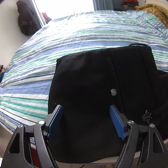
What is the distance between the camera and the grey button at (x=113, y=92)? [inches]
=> 4.7
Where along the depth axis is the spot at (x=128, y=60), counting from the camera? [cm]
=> 12.5
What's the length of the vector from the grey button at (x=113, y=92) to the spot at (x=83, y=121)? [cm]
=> 6.4
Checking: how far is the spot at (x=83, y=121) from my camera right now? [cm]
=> 11.0
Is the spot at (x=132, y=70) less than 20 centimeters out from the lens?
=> yes
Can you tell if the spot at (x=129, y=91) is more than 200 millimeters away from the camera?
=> no
